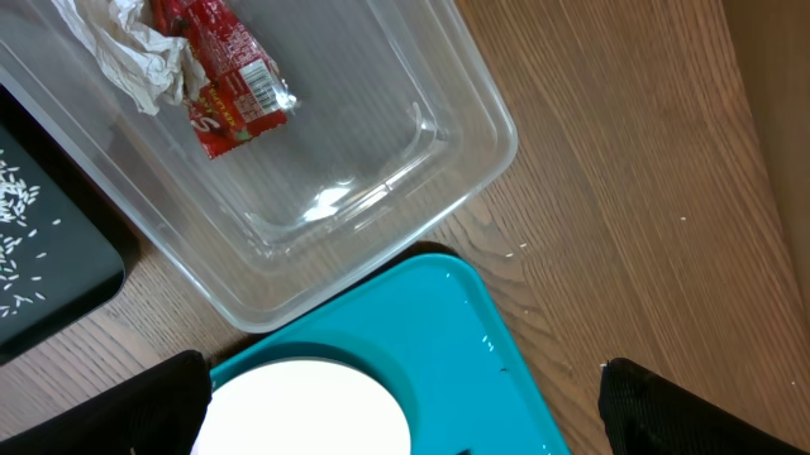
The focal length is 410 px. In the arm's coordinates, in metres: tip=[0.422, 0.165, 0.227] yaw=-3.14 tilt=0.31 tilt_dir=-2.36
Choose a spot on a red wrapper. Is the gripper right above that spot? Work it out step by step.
Red wrapper: pixel (246, 100)
Where the gripper would land: (339, 201)
Error right in the image ≈ -0.059 m
Error up in the image ≈ 0.072 m
Image right, in the arm's axes = (cos(yaw), sin(yaw)) = (cos(-3.14), sin(-3.14)) = (-1.000, -0.002)
Image up, in the arm's axes = (-sin(yaw), cos(yaw)) = (0.002, -1.000)
Move = error right * image right + error up * image up = -0.059 * (-1.000, -0.002) + 0.072 * (0.002, -1.000) = (0.059, -0.072) m
Target = tip + move = (0.422, 0.165) + (0.059, -0.072) = (0.481, 0.093) m
Length of the move = sqrt(0.059^2 + (-0.072)^2) = 0.093 m
Lined up (within 0.02 m)? 0.093 >= 0.02, so no
